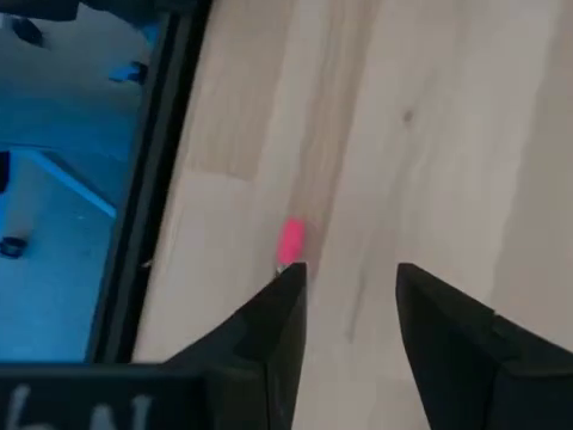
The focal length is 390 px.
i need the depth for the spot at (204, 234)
About 23.4 cm
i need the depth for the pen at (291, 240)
About 21.9 cm
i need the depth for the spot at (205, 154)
About 23.4 cm
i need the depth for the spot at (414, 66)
About 20.9 cm
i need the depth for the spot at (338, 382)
About 21.7 cm
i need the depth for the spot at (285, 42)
About 22.4 cm
